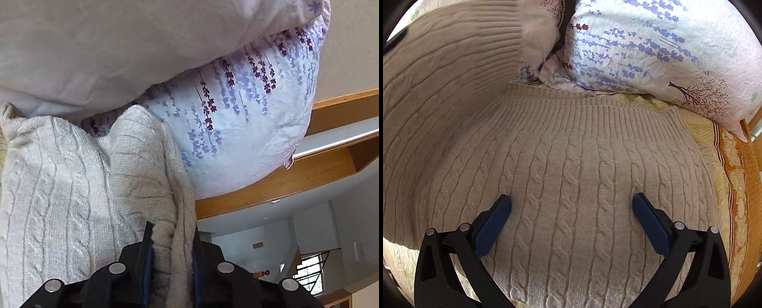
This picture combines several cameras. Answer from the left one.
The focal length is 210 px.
[request] what depth is the wooden headboard located at (294,175) at
(1) 88.1 centimeters
(2) 168.7 centimeters
[reply] 2
[request] What's the camera's distance to the spot at (64,268)?
(1) 4.5 centimeters
(2) 2.3 centimeters
(3) 17.0 centimeters
(4) 8.7 centimeters
[reply] 4
[request] At what distance from the camera does the spot at (16,30) appear?
(1) 24.3 centimeters
(2) 13.0 centimeters
(3) 45.3 centimeters
(4) 7.0 centimeters
[reply] 4
[request] I'm checking: the spot at (73,53) further than 8 centimeters from the camera?
(1) No
(2) Yes
[reply] 2
[request] Work out how far the spot at (97,255) is from the camera's viewpoint.
(1) 9.8 centimeters
(2) 5.9 centimeters
[reply] 1
[request] distance from camera to the spot at (125,16)?
(1) 10.1 centimeters
(2) 3.9 centimeters
(3) 6.2 centimeters
[reply] 1
